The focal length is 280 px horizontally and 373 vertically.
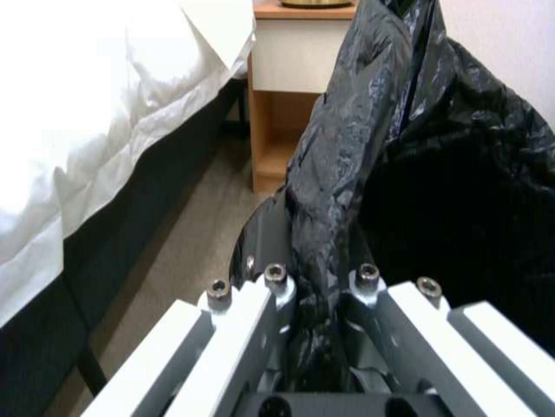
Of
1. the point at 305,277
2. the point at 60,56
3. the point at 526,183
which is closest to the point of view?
the point at 305,277

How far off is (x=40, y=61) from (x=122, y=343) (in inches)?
20.43

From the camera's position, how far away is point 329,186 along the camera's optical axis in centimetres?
10.0

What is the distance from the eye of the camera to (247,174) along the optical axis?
1.12 m

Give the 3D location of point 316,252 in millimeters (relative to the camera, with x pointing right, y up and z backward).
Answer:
(14, -12, -94)

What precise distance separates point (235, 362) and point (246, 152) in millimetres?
1199

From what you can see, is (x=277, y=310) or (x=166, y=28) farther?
(x=166, y=28)

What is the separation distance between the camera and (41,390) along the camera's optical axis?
340mm

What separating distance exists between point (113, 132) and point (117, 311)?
0.47 m

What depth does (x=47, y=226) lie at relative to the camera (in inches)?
10.43

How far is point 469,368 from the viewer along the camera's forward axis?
0.06 metres

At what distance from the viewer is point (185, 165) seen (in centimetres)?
69.9

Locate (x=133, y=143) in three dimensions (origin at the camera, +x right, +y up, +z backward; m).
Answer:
(-0.214, 0.070, -0.421)

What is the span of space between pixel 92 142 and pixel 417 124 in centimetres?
32.7

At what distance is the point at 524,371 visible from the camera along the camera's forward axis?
0.06 m

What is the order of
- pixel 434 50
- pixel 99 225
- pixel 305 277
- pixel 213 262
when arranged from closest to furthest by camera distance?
1. pixel 305 277
2. pixel 434 50
3. pixel 99 225
4. pixel 213 262

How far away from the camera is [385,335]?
86 mm

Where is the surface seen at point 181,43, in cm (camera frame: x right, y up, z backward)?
(-16.7, 21.4, -49.5)

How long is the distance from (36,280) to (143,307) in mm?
473

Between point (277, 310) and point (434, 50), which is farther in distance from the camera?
point (434, 50)

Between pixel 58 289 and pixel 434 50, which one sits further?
pixel 58 289

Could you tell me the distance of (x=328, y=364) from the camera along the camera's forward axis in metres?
0.09

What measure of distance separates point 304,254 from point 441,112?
12.8 centimetres
